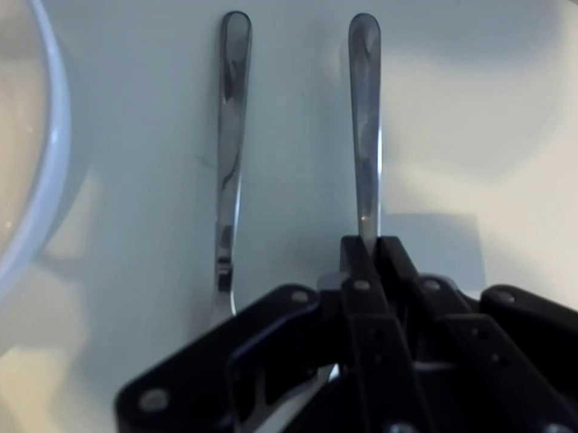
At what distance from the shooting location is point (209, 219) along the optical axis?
0.176 meters

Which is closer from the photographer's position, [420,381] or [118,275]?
[420,381]

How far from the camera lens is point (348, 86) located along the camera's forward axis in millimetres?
191

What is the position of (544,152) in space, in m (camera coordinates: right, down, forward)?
(0.112, -0.028, 0.194)

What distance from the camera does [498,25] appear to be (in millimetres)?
202

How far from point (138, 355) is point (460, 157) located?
0.154 meters

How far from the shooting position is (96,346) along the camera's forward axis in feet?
0.542

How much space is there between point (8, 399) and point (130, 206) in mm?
82

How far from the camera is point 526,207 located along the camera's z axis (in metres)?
0.189

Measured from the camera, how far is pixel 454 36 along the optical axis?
20.0 centimetres

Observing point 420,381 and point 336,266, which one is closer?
point 420,381

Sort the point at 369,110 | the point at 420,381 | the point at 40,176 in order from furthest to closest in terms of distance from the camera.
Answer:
the point at 369,110, the point at 40,176, the point at 420,381

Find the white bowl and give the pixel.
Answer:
(58, 138)

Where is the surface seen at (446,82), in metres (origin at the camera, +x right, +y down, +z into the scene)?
(0.070, -0.059, 0.196)

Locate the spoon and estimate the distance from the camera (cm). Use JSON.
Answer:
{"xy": [365, 120], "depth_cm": 18.1}

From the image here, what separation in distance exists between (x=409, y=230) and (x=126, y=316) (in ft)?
0.384

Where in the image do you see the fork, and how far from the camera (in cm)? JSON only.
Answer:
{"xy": [232, 138], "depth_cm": 18.1}

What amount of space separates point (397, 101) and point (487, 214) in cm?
6.2

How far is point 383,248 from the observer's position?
156 millimetres

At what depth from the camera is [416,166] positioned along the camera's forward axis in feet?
0.617
